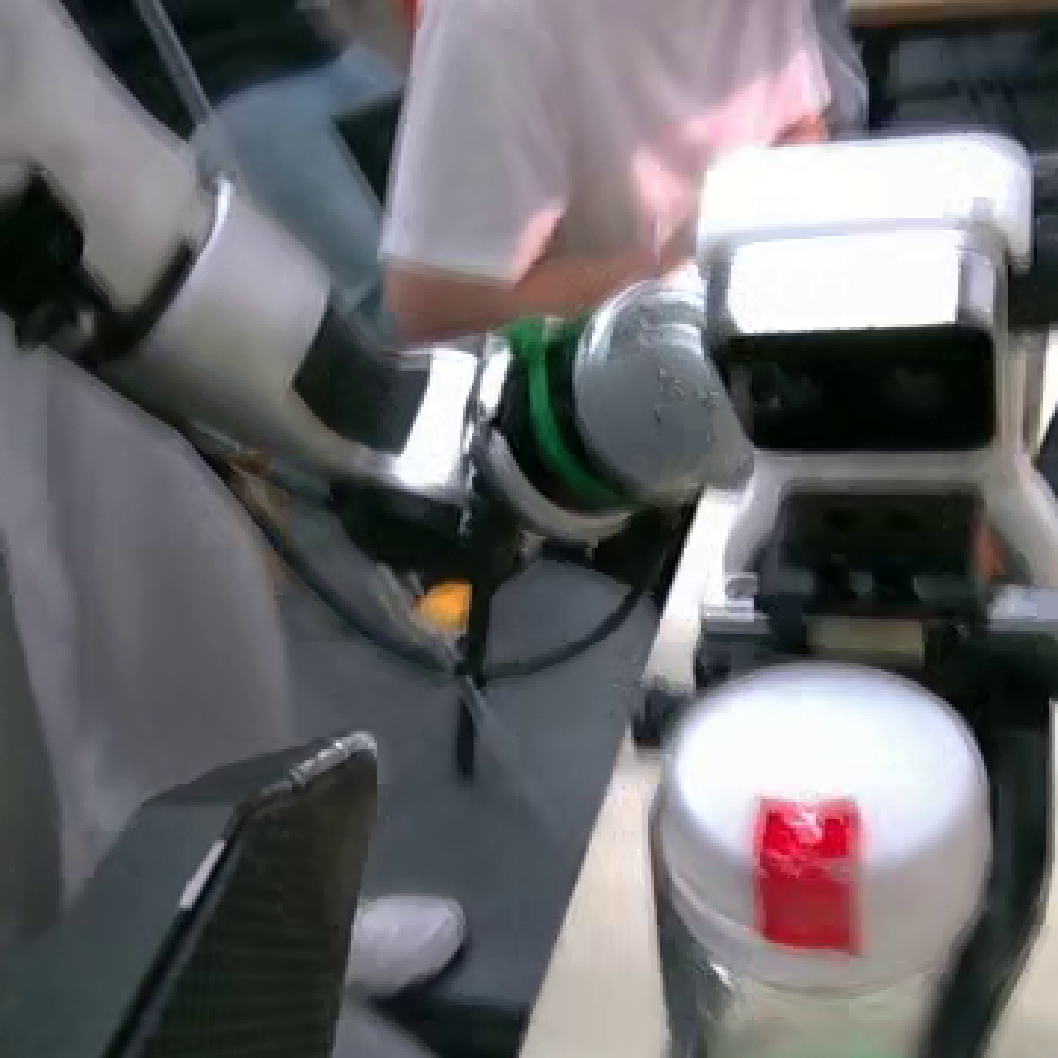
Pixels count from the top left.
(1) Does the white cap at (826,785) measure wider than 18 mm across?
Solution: yes
